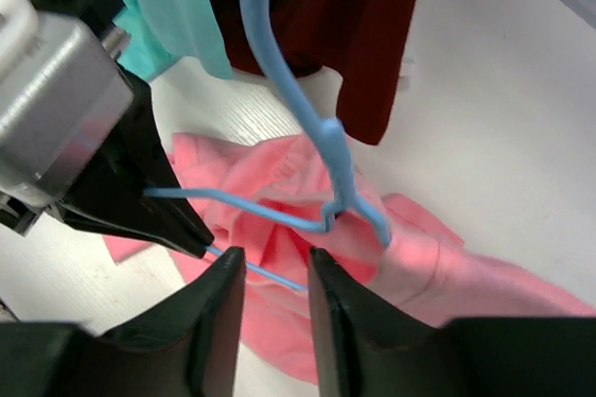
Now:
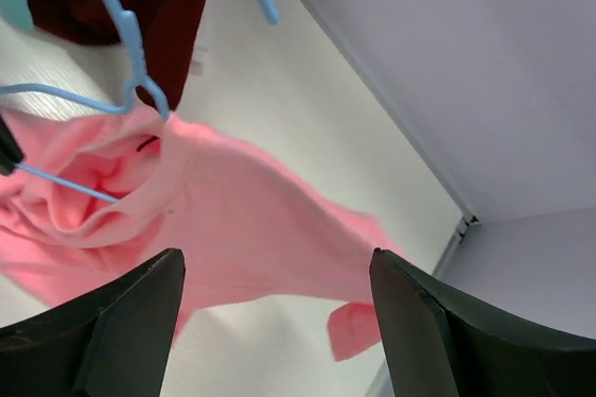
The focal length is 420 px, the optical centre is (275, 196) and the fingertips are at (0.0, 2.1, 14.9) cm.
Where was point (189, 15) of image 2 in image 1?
[397, 28]
